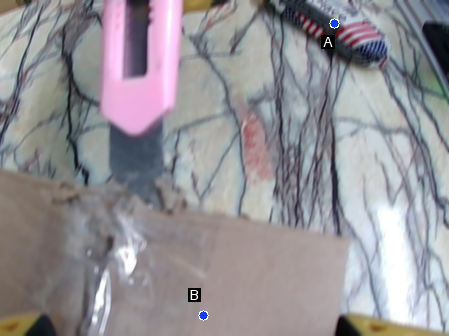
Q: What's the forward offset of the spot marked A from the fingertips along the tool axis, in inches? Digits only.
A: 10.2
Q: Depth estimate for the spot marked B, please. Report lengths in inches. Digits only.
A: 3.4
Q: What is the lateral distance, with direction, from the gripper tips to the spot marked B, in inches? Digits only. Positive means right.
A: 0.3
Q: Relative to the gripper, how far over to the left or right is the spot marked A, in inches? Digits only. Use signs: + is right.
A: 6.0
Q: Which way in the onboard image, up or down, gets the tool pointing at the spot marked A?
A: up
